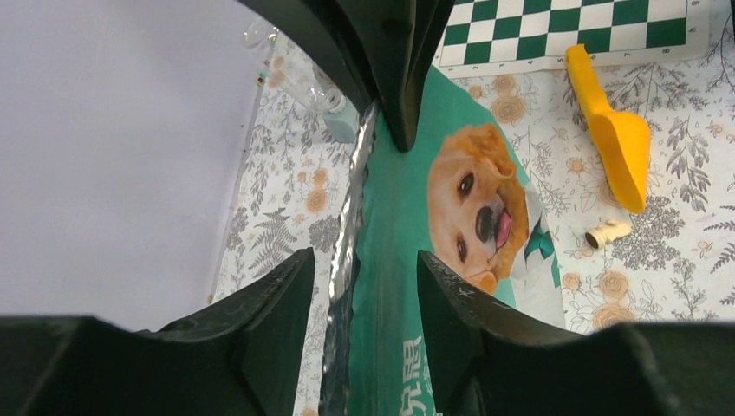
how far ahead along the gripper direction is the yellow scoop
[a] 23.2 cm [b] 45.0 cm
a
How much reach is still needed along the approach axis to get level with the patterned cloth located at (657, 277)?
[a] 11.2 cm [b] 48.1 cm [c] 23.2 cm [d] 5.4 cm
a
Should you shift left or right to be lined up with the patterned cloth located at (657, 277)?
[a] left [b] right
b
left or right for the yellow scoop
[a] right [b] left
a
